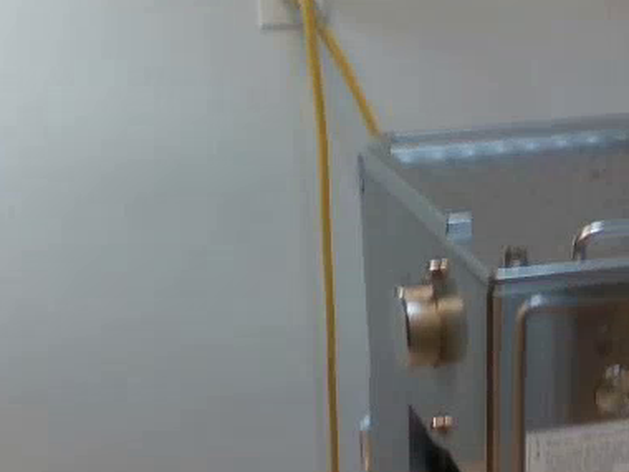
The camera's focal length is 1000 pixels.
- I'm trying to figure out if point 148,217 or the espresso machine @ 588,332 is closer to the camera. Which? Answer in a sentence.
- Looking at point 148,217 and the espresso machine @ 588,332, what sits nearer the lens is the espresso machine @ 588,332.
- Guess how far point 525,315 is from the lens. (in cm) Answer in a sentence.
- Along the camera's viewing axis, point 525,315 is 34.6cm out.
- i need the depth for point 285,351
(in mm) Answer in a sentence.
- Point 285,351 sits 1329mm from the camera.
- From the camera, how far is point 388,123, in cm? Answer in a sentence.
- In camera coordinates, point 388,123 has a depth of 128.6cm.
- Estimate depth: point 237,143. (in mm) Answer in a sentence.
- Point 237,143 appears at a camera distance of 1264mm.
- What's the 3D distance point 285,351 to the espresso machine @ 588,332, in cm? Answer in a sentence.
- The vector from point 285,351 to the espresso machine @ 588,332 has a length of 99.5cm.
